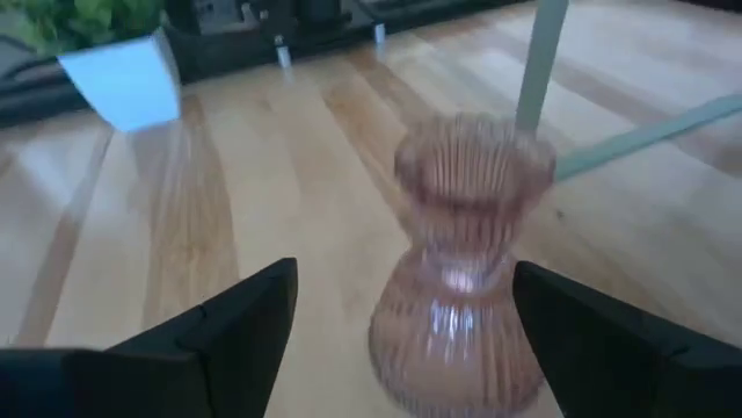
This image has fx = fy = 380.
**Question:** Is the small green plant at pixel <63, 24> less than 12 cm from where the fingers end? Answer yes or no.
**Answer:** No

